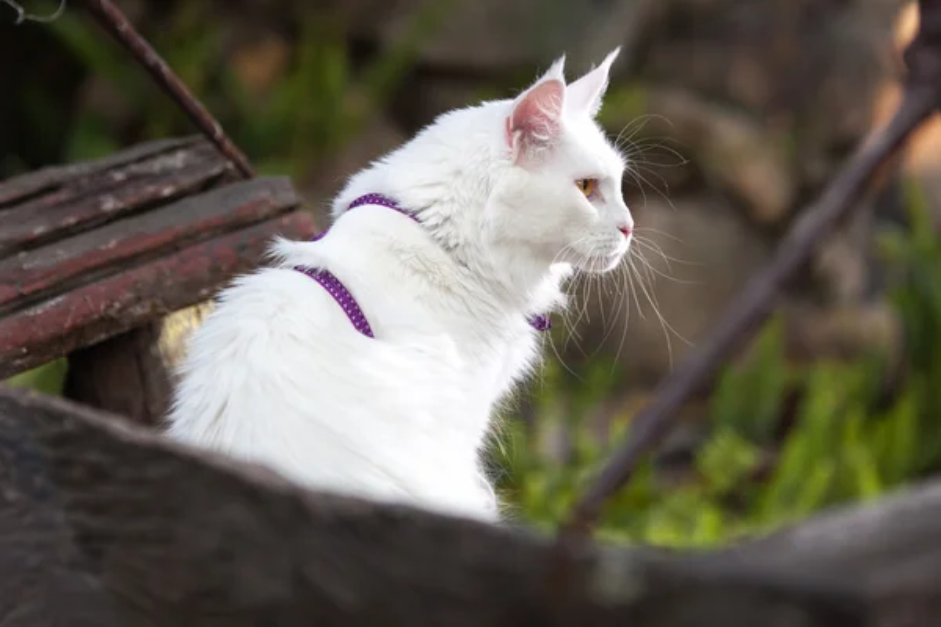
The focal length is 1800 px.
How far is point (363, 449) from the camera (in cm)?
110.7
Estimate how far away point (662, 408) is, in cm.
82.8
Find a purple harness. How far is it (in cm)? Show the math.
Pixel: (347, 295)
Edge pixels: (297, 267), (551, 326)
Size in the image = √((551 - 297)² + (326 - 267)²) = 261 px
Real size ≈ 17.2 cm
Depth = focal length × real size / size in the image = 1800 × 17.2 / 261 = 118.6 cm
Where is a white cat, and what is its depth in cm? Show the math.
Pixel: (414, 304)
Edge pixels: (254, 460), (617, 50)
Size in the image = √((617 - 254)² + (460 - 50)²) = 548 px
Real size ≈ 37.3 cm
Depth = focal length × real size / size in the image = 1800 × 37.3 / 548 = 122.5 cm
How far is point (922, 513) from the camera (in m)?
0.834
